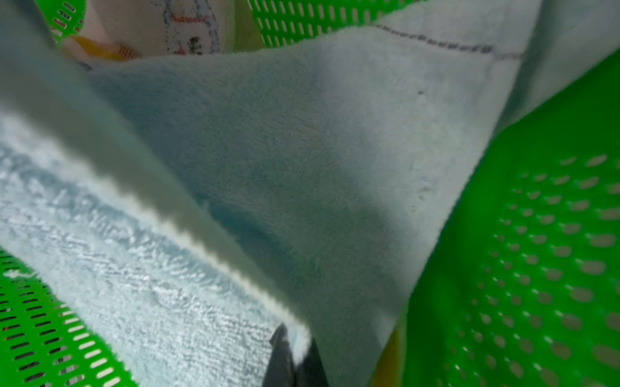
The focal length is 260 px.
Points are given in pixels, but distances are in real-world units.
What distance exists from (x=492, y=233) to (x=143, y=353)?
0.477 feet

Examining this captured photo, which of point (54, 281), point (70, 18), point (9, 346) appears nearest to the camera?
point (54, 281)

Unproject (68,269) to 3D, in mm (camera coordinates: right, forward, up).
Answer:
(-85, 85, -25)

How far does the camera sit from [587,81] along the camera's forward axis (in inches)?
3.51

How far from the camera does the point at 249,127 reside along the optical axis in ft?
0.323

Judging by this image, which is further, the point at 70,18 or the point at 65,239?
the point at 70,18

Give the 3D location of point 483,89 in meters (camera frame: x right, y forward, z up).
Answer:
(0.056, 0.088, 0.032)

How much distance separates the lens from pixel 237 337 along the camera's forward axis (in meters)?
0.089

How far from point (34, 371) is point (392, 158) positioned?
190 millimetres

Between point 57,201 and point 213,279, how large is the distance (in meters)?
0.046

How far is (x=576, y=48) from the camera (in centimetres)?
8.1

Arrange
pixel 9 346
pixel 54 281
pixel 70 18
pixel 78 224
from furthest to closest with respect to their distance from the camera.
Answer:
pixel 70 18
pixel 9 346
pixel 54 281
pixel 78 224

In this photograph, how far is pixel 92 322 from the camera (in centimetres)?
9.6

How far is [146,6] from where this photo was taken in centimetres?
12.5

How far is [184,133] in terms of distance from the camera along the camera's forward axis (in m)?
0.092

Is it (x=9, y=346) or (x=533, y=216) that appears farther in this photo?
(x=9, y=346)

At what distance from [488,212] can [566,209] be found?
26mm

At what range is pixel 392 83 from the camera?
10.1 centimetres

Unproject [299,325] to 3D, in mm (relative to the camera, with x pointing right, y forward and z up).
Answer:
(-4, 84, -40)

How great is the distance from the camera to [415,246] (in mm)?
104

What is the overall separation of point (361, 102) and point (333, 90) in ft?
0.040

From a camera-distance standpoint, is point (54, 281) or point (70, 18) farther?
point (70, 18)

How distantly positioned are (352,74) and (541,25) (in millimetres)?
57
